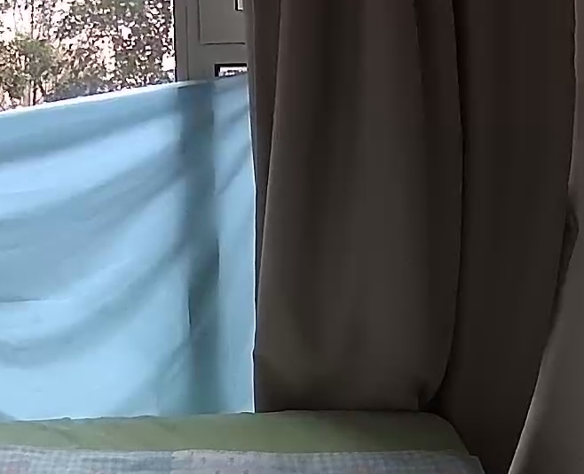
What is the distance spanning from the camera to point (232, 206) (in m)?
1.130

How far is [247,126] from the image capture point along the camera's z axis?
3.587ft

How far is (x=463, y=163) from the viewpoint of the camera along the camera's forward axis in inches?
36.51

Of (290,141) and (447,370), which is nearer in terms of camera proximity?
(290,141)

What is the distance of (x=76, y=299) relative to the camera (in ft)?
3.679

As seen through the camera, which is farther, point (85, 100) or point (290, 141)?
point (85, 100)

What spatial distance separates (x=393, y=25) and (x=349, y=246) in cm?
38.2

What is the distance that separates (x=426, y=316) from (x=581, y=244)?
0.321 metres

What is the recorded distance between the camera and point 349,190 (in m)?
0.902

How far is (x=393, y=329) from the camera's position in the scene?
957mm

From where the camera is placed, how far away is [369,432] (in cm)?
96.4

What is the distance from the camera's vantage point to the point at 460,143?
0.905 metres

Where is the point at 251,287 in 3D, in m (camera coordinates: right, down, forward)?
(-0.088, 0.110, 1.184)

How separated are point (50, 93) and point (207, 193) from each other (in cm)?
40.0

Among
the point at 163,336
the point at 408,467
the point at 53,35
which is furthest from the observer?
the point at 163,336

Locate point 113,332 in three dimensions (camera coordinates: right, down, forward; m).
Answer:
(-0.399, 0.205, 1.157)

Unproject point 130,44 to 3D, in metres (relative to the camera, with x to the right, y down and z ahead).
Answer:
(-0.314, -0.417, 1.052)

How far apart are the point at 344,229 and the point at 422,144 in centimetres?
19.6

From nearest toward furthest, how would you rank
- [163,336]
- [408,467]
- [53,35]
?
[408,467]
[53,35]
[163,336]

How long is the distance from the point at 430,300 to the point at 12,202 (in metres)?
0.857

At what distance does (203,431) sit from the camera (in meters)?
0.947

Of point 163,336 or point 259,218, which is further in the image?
point 163,336

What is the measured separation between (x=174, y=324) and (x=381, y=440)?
525 millimetres
